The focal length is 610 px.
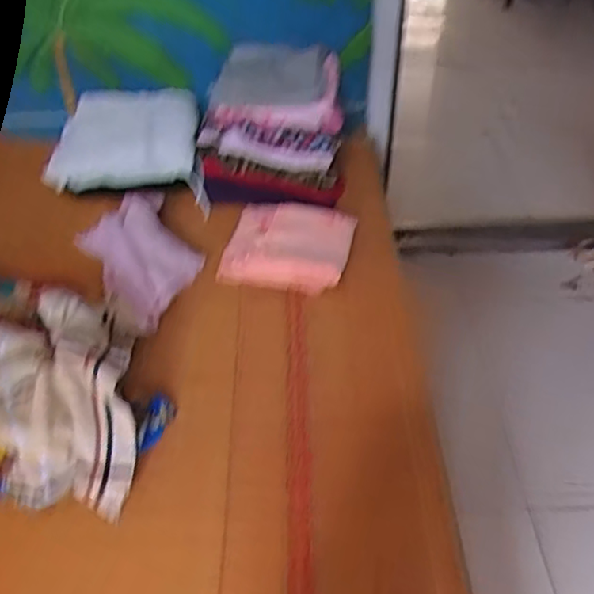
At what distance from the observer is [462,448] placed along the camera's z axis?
131.5cm

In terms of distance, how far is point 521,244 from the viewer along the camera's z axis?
6.146ft

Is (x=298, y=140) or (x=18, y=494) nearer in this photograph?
(x=18, y=494)

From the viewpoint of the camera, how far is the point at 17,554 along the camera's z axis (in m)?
0.637

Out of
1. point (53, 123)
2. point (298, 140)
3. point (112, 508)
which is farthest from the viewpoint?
point (53, 123)

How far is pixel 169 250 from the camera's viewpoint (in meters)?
0.951

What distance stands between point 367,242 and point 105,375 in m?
0.498

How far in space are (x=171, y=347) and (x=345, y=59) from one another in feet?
2.430

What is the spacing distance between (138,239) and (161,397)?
29.3cm

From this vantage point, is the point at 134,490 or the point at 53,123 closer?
the point at 134,490

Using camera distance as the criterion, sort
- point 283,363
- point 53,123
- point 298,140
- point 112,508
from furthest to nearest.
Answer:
point 53,123 > point 298,140 > point 283,363 > point 112,508

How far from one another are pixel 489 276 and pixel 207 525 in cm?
128.8

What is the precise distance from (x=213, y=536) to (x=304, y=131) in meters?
0.638

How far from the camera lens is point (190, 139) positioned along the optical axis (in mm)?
1059

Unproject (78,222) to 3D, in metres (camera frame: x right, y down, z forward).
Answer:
(-0.360, -0.122, 1.015)

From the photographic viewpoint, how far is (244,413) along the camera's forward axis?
2.458ft

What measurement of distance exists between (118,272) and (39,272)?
15.8cm

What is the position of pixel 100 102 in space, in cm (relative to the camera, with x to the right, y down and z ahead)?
(-34.0, -33.6, 106.2)

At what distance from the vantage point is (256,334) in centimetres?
83.6

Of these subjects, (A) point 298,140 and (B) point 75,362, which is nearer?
(B) point 75,362

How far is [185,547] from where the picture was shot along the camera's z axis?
0.641 m

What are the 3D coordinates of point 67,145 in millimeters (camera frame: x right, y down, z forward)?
(-393, -260, 1053)

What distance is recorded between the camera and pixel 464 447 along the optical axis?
132.1cm
